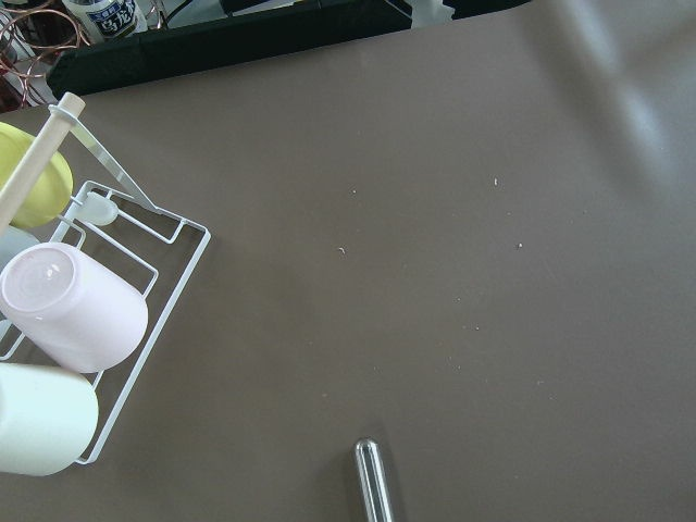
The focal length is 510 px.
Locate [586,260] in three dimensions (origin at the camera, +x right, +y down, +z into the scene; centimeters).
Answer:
(23.8, -0.4, 50.5)

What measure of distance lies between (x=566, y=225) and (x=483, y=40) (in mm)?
233

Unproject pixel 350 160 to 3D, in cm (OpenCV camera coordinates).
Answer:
(0.2, -10.8, 52.7)

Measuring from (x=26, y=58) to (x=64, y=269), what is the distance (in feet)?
1.468

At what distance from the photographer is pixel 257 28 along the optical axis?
0.523 m

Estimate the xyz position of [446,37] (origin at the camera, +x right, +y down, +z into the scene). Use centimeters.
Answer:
(11.1, -25.7, 57.4)

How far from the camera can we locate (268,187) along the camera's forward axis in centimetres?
51.5

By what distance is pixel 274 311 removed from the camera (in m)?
0.479

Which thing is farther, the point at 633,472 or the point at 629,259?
the point at 629,259

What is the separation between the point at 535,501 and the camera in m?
0.440

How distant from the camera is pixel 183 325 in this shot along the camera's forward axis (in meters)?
0.472

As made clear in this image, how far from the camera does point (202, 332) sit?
47.1cm

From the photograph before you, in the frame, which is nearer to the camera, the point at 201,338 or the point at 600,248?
the point at 201,338

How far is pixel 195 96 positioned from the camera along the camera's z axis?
54.2 centimetres

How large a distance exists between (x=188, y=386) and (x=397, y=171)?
292mm

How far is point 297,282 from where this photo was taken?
488 millimetres

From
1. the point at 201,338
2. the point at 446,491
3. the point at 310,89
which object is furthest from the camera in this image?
the point at 310,89

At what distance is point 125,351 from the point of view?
0.370m

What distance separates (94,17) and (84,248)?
23.3 centimetres

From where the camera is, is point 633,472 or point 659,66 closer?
point 633,472

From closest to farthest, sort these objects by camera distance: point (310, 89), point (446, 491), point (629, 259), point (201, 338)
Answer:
point (446, 491) → point (201, 338) → point (629, 259) → point (310, 89)

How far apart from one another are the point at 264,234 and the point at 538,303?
0.276 metres

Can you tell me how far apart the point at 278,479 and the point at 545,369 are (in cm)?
26.2
